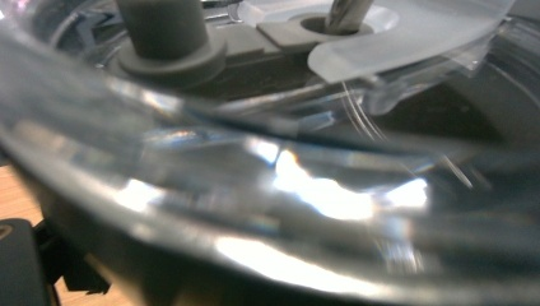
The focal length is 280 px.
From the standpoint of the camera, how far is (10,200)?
1.064 feet

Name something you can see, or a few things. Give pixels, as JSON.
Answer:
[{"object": "blurred clear container", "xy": [274, 191]}]
